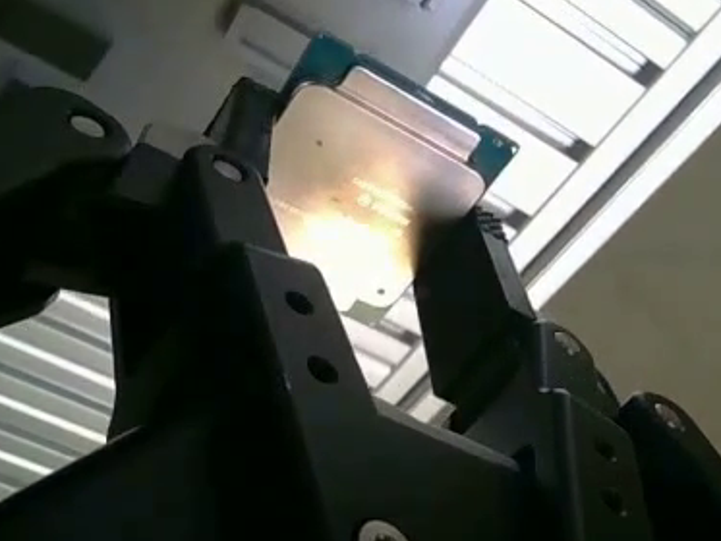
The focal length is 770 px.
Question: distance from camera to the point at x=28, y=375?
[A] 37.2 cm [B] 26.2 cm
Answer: A

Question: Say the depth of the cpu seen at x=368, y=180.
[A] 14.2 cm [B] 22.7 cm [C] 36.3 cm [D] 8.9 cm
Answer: A

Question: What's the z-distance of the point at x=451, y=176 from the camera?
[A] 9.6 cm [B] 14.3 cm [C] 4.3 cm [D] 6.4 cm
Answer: B

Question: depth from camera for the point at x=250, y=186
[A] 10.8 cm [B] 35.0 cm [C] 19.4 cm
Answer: A

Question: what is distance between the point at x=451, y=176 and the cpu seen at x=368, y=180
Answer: 1.6 cm

